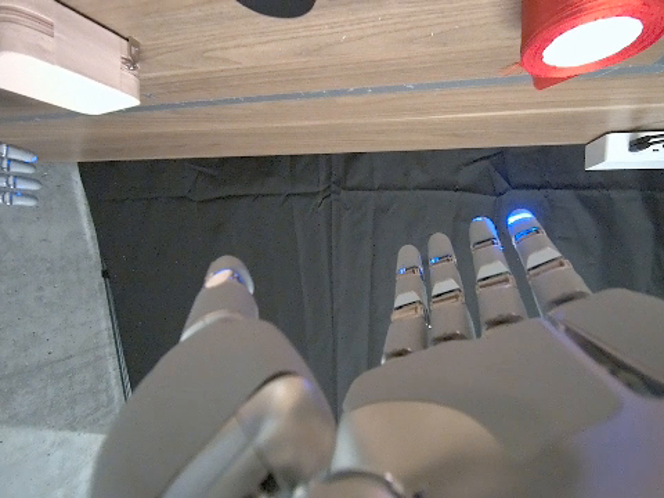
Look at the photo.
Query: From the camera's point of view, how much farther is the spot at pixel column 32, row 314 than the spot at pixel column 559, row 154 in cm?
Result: 23.9 cm.
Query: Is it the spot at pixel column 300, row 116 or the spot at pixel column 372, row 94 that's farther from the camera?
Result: The spot at pixel column 300, row 116.
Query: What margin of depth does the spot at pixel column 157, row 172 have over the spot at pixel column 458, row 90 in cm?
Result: 55.6 cm.
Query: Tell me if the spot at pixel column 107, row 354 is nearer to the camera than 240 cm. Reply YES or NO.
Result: YES.
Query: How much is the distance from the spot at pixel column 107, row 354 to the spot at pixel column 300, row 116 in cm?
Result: 103.5 cm.
